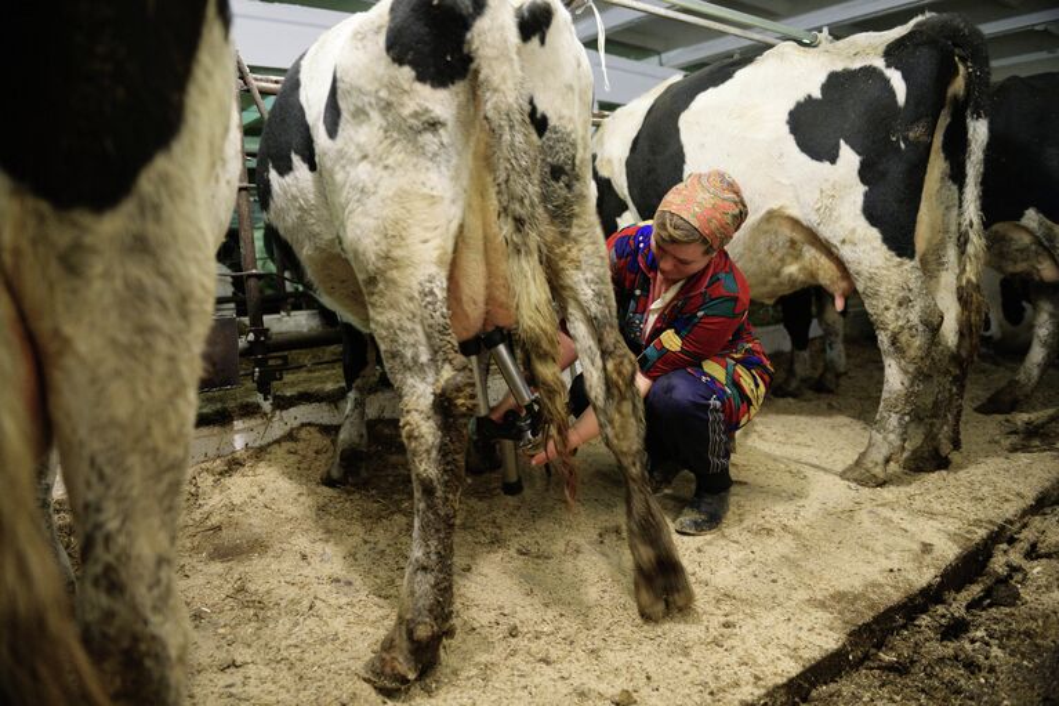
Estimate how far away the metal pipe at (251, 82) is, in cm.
306.1
